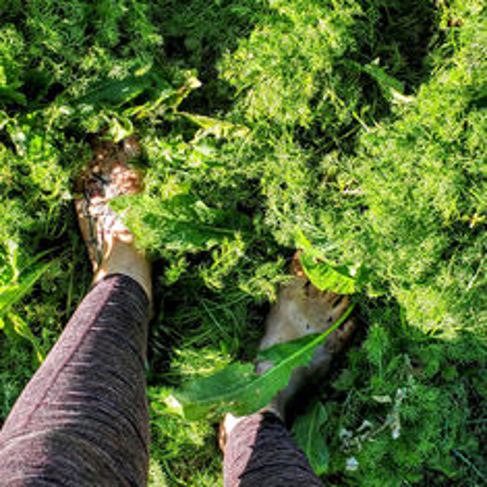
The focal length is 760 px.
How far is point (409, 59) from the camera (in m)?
0.984
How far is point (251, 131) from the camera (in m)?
0.914
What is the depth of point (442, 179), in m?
0.816
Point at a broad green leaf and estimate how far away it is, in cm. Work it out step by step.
Location: (247, 380)
Edges: (183, 413), (351, 309)
Size in the image = √((351 − 183)² + (413 − 309)²) = 198 px
Actual size ≈ 22.0 cm
Depth = focal length × actual size / size in the image = 760 × 22.0 / 198 = 84.4 cm
